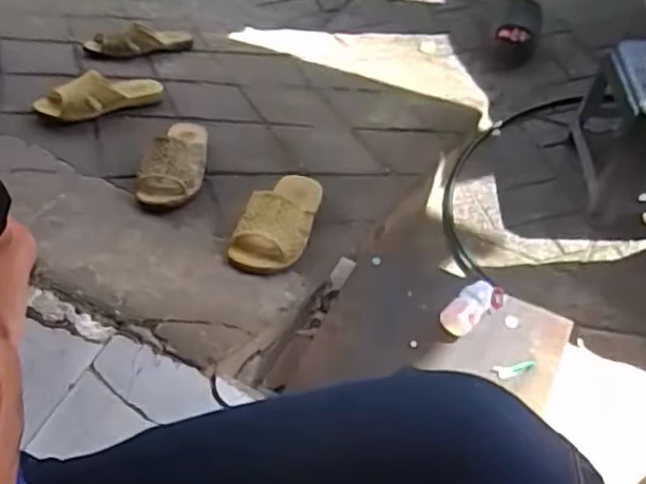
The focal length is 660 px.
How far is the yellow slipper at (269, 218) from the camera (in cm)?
98.5
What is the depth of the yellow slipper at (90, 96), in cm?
127.5
